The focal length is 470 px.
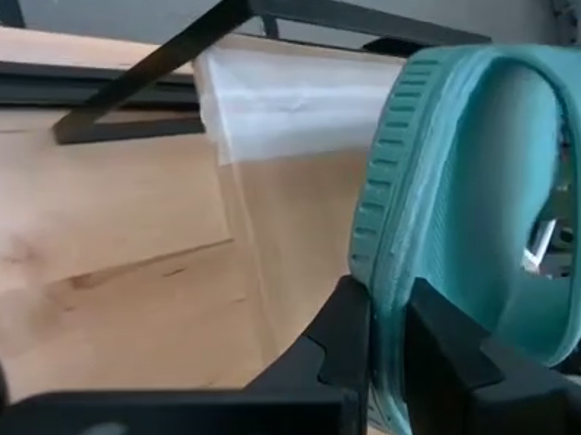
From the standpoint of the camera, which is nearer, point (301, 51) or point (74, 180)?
point (301, 51)

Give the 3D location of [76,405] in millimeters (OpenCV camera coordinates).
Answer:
(-16, 14, 37)

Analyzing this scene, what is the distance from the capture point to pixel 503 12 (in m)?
3.190

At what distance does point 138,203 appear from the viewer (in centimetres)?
31.3

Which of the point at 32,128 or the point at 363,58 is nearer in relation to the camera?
the point at 363,58

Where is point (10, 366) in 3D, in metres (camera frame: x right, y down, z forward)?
(-0.141, 0.076, 0.255)

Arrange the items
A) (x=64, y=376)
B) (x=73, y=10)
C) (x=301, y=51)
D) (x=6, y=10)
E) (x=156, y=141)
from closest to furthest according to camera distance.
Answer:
(x=301, y=51) < (x=64, y=376) < (x=156, y=141) < (x=6, y=10) < (x=73, y=10)

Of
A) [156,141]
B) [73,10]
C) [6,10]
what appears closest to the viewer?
[156,141]

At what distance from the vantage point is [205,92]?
17.9 cm

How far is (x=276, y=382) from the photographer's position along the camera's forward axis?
0.061 meters

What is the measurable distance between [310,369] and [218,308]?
0.286 metres

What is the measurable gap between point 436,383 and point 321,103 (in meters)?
0.154

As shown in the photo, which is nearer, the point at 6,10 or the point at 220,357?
the point at 220,357

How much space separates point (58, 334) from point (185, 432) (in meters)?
0.268

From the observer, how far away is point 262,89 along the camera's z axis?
0.618ft

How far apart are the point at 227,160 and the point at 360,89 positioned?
0.266 feet

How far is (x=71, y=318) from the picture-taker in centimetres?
27.7

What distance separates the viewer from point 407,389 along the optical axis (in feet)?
0.303

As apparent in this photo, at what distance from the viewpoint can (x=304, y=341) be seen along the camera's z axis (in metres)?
0.073

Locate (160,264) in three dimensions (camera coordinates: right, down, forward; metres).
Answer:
(-0.083, 0.031, 0.317)

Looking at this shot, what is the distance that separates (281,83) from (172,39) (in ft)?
0.144

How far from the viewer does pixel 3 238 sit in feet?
0.856
